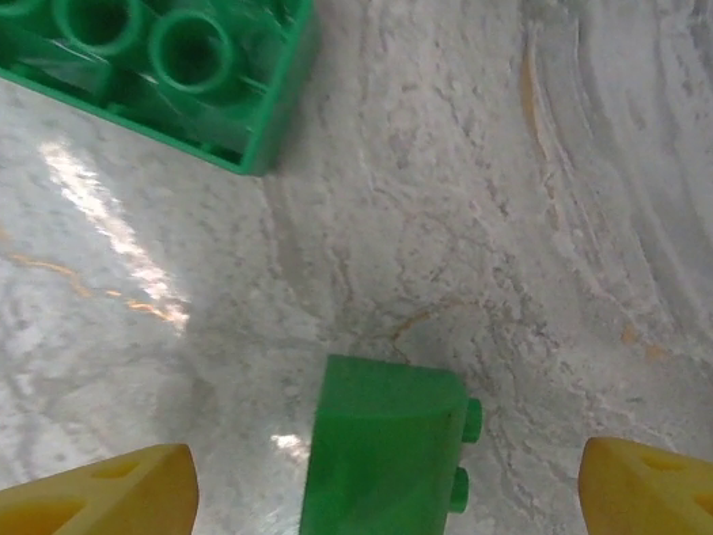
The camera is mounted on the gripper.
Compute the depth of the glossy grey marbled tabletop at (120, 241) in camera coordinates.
Roughly 11.5 cm.
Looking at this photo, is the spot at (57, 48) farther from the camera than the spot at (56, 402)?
no
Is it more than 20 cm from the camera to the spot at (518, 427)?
no
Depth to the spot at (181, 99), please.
Approximately 10.2 cm.
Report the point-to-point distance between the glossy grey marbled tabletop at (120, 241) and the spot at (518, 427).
My estimate is 9.7 cm.
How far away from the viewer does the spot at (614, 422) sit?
Depth: 11.8 cm.
